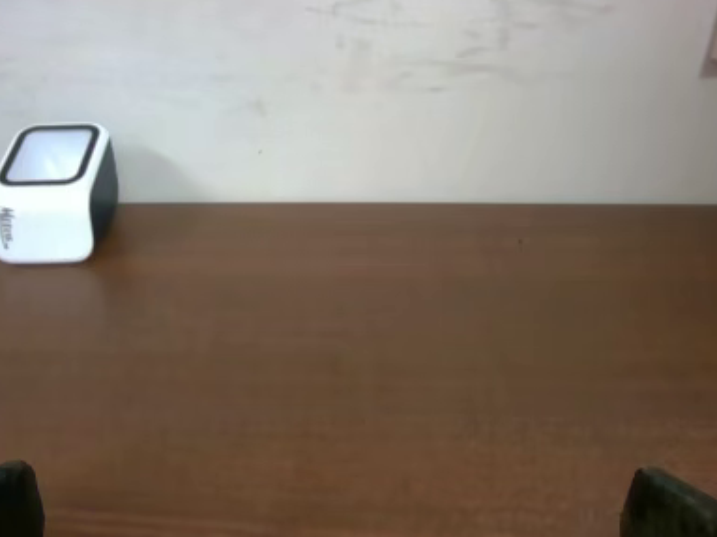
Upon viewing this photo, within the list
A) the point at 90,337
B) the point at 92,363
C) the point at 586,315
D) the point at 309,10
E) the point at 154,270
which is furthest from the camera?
the point at 309,10

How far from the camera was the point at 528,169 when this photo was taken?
0.63 meters

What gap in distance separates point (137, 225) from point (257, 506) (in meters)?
0.36

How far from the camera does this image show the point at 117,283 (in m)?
0.49

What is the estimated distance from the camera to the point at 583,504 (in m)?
0.30

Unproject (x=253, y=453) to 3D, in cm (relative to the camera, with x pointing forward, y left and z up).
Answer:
(32.9, 5.7, -10.1)

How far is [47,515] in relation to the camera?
0.29 meters

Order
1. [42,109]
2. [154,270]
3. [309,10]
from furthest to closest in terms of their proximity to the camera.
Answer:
[42,109], [309,10], [154,270]

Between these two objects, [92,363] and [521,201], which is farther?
[521,201]

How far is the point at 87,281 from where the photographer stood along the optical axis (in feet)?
1.60

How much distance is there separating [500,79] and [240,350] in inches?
14.20

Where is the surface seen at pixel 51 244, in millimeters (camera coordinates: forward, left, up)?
(500, 260, 21)

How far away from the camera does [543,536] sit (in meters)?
0.29

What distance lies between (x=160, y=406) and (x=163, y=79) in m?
0.35

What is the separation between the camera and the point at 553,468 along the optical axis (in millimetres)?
324

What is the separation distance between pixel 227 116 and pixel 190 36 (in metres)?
0.08

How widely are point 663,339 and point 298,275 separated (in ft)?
0.90

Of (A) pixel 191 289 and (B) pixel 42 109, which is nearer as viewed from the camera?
(A) pixel 191 289

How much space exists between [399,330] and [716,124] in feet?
1.33

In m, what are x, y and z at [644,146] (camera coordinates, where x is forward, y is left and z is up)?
(0.616, -0.284, 0.121)

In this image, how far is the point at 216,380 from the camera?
382 millimetres

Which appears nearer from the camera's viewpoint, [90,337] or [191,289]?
[90,337]

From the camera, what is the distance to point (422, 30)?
55.9 centimetres
